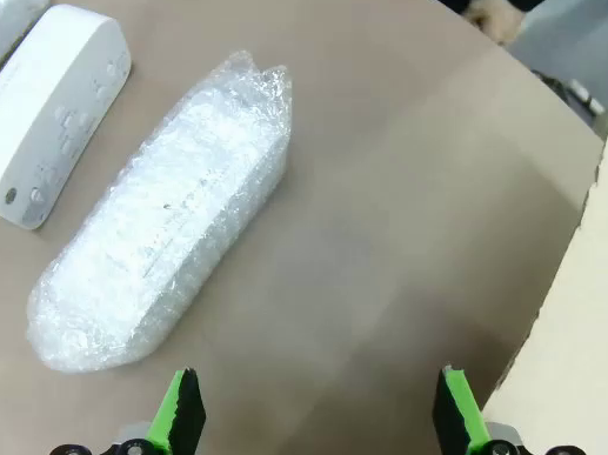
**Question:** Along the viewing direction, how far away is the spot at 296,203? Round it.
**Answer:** 27 centimetres.

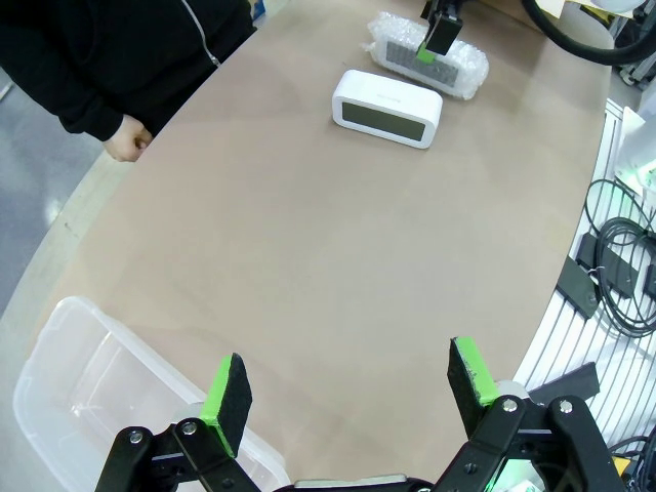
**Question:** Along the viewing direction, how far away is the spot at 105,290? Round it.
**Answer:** 45 centimetres.

